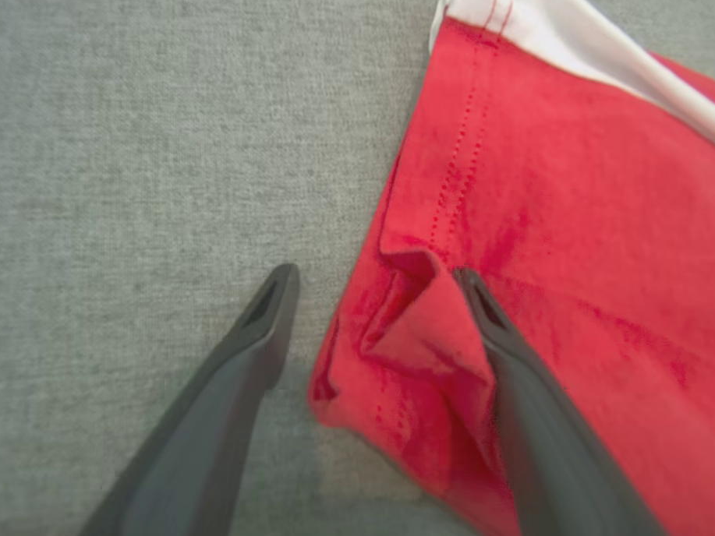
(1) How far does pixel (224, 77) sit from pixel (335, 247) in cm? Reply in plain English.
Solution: Roughly 5.9 centimetres in a straight line.
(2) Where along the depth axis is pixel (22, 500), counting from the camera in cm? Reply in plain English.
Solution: It's about 7.7 centimetres away.
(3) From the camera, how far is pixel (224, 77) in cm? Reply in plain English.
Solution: Depth: 10.6 centimetres.
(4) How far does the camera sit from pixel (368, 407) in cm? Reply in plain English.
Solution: Roughly 8.7 centimetres from the viewpoint.
